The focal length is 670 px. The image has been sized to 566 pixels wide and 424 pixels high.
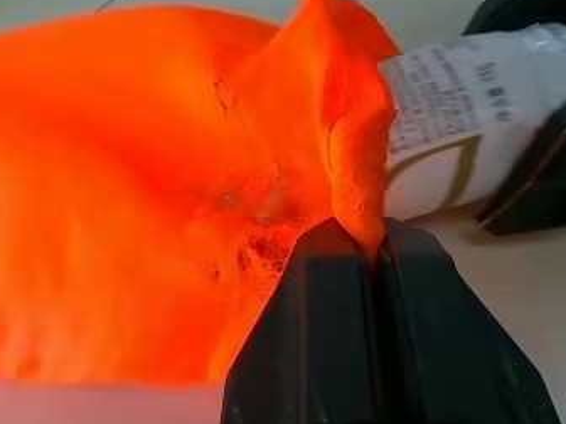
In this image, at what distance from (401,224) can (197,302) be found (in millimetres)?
54

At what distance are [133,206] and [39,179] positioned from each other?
0.027m

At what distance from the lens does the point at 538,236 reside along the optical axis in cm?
14.5

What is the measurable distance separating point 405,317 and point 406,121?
67 mm

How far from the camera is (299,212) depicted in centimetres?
12.8

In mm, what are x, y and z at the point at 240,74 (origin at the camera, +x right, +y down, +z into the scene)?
(-9, -28, 133)

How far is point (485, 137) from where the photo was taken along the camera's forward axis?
0.130 m

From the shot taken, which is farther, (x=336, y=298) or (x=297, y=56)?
(x=297, y=56)

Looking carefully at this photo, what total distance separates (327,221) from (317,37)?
4.6cm

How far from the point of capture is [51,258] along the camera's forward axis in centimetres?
14.6

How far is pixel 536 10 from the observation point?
0.165 m

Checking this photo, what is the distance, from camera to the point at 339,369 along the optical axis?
6.3 cm

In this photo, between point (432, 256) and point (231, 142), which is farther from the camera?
point (231, 142)

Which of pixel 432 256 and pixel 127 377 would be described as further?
pixel 127 377

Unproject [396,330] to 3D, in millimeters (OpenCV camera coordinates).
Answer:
(12, 12, 68)

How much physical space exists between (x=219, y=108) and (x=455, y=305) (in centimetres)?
7.7

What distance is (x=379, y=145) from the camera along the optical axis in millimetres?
101

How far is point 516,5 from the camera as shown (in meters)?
0.163

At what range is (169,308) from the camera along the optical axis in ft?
0.427

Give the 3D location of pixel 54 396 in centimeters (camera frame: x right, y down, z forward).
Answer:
(-5.1, 4.2, 15.2)

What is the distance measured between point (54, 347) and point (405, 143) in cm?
8.5
